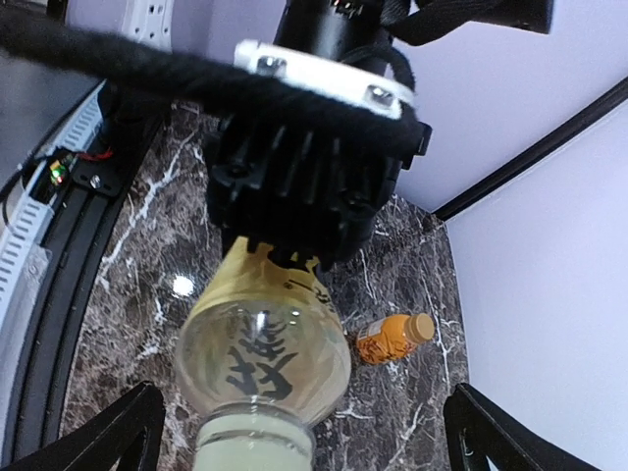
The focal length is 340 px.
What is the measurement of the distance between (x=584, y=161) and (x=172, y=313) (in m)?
0.829

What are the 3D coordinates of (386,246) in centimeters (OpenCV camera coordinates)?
(15.9, 2.0, 64.4)

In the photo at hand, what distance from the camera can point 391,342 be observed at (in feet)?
1.451

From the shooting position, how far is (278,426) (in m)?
0.072

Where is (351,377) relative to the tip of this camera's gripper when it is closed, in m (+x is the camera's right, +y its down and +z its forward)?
(0.069, 0.157, 0.373)

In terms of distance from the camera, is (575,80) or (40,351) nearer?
(40,351)

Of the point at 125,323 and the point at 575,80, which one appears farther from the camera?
the point at 575,80

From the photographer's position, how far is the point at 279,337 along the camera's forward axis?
0.304ft

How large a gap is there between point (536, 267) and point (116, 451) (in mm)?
761

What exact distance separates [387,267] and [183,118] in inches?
17.72

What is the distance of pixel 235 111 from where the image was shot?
0.053 m

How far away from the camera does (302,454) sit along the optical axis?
7.0 centimetres

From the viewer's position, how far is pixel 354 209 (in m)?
0.060

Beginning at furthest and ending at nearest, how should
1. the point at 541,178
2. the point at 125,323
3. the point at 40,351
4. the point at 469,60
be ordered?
1. the point at 541,178
2. the point at 469,60
3. the point at 125,323
4. the point at 40,351

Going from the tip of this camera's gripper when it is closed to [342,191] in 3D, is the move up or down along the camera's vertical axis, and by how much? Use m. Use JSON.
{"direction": "up", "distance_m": 0.060}

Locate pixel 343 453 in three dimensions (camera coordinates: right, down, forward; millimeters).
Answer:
(54, 302, 399)

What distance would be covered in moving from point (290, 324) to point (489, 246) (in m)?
0.771

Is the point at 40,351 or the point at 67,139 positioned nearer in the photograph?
the point at 40,351

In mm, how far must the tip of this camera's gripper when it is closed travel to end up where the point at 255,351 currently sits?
24

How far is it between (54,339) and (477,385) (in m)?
0.761

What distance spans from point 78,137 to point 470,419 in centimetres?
51.2

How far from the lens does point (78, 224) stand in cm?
34.8

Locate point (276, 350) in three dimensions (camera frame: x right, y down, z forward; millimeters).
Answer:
(-8, 32, 92)

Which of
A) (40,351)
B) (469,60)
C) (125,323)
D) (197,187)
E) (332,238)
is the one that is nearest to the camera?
(332,238)

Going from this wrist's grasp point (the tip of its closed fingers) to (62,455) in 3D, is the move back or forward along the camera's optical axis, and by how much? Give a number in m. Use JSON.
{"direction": "back", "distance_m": 0.045}

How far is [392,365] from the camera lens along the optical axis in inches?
20.37

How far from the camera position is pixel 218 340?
0.091m
